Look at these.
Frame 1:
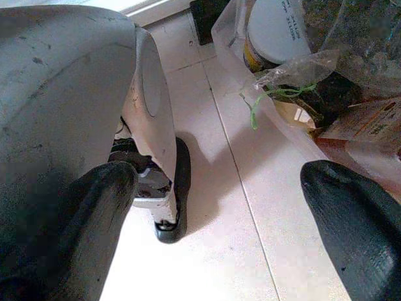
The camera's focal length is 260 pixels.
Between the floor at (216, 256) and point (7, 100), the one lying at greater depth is the floor at (216, 256).
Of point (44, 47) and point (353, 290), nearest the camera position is point (353, 290).
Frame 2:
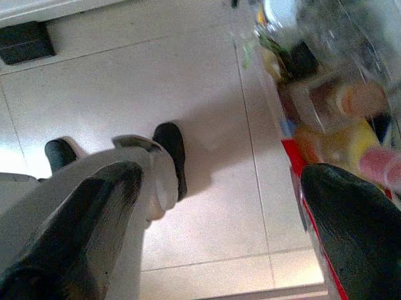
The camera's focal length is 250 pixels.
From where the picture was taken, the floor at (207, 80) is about 59.5 centimetres away.
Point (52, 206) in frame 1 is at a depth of 6.8 centimetres.
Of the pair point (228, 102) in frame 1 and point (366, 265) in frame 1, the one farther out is point (228, 102) in frame 1.
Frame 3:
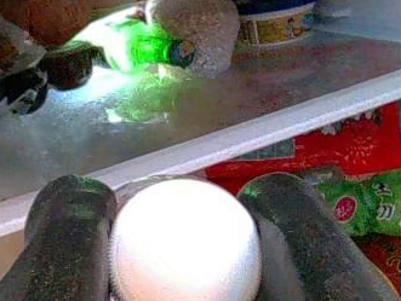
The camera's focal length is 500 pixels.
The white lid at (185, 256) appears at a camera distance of 7.9 centimetres.
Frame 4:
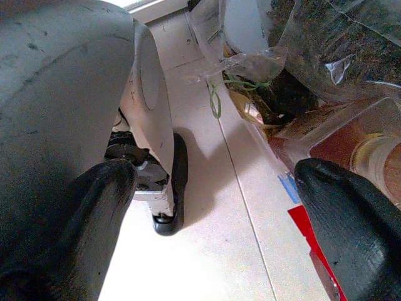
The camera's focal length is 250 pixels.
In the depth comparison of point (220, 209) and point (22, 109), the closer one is point (22, 109).
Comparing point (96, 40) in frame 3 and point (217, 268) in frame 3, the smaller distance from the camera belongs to point (217, 268) in frame 3.
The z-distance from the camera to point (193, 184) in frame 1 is 58.2 centimetres.
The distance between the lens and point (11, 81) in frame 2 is 60.8 centimetres.
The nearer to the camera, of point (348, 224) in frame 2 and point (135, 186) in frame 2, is point (348, 224) in frame 2.
